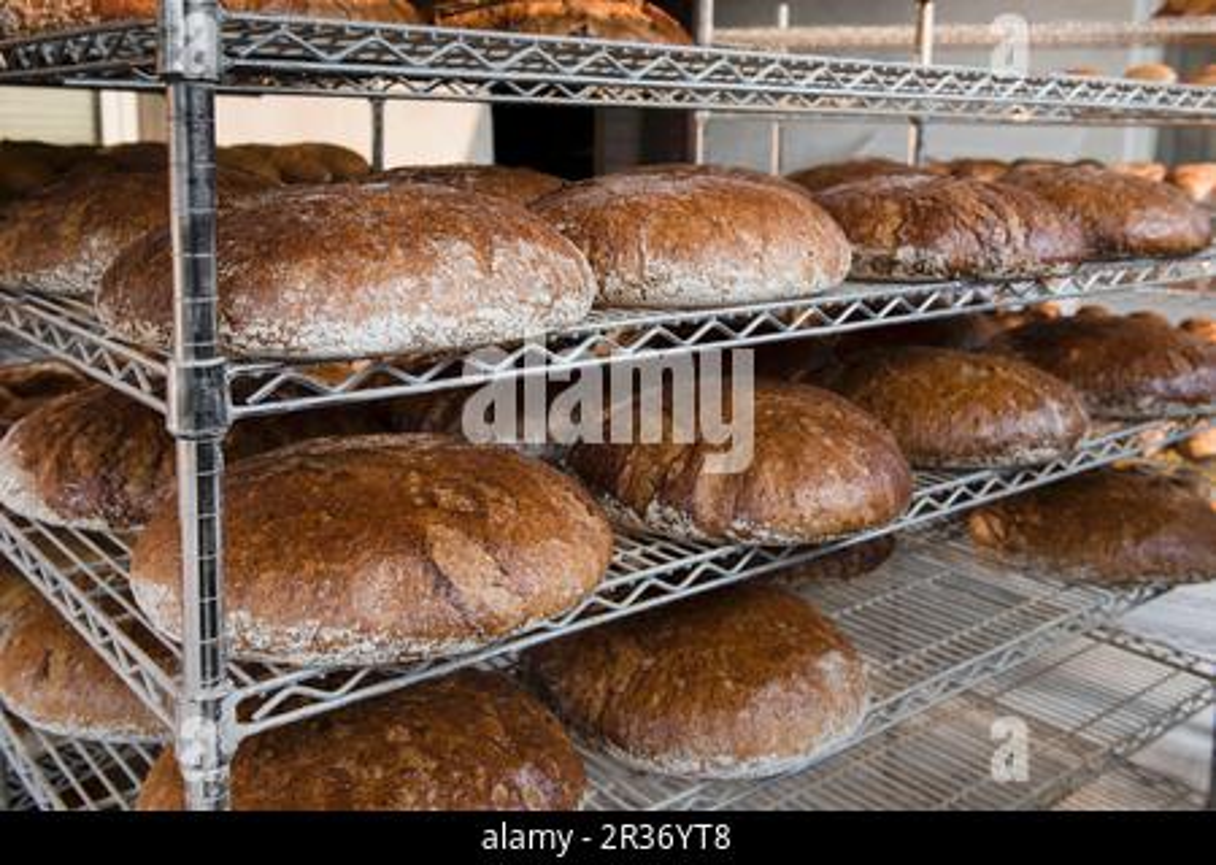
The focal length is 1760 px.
What's nearer the camera in this picture, the round bread loaf at x=363, y=277 or the point at x=141, y=460?
the round bread loaf at x=363, y=277
Depth of the point at x=414, y=328 from the viewer?
112.1cm
Which one is farther, camera-wise: the point at x=312, y=244 or the point at x=676, y=504?
the point at x=676, y=504
What's the length of the vector from the point at x=141, y=460 to the round bread loaf at x=363, y=277?
29.3cm
